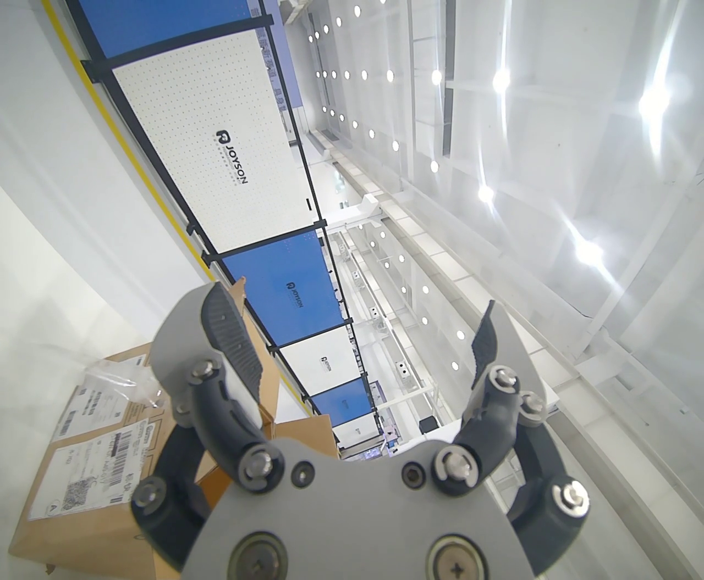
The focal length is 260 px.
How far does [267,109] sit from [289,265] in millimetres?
1414

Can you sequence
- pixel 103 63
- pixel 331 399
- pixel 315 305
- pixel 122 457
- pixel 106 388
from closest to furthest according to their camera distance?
pixel 122 457 → pixel 106 388 → pixel 103 63 → pixel 315 305 → pixel 331 399

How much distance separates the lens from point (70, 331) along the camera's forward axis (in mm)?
339

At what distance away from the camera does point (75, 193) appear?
46.32 inches

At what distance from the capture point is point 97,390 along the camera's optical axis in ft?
0.960

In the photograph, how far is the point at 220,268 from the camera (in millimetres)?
2605

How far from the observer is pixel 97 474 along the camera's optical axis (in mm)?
212

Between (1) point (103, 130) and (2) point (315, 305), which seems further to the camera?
(2) point (315, 305)

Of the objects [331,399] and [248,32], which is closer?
[248,32]

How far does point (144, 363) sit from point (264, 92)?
2.202 metres

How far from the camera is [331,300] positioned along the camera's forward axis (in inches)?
129.58

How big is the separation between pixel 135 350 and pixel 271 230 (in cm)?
234.4

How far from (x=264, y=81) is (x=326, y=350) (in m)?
3.080

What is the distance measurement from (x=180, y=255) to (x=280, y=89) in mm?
1464

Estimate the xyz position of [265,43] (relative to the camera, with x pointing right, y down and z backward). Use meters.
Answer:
(-0.639, -1.677, -1.680)

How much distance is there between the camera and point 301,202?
2.436 meters

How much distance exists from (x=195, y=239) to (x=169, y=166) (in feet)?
2.103

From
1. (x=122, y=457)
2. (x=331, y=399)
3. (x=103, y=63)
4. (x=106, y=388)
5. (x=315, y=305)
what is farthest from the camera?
(x=331, y=399)

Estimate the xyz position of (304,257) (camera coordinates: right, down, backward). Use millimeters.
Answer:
(-579, -352, -2813)

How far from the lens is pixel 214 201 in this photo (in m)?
2.201

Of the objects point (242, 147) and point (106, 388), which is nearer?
point (106, 388)

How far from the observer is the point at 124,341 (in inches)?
16.57

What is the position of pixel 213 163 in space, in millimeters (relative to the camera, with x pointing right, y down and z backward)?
(-1152, -1002, -2019)
